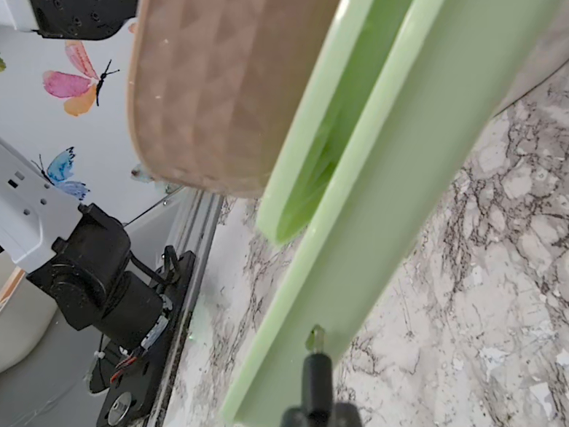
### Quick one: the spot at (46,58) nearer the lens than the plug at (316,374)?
nope

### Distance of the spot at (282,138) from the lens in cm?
10.9 centimetres

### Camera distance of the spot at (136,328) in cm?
52.9 centimetres

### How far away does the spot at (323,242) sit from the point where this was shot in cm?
10.1 centimetres

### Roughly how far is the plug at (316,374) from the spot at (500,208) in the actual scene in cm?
30.9 centimetres

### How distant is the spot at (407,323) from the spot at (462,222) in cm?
8.7 centimetres

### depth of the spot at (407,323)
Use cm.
35.4 centimetres

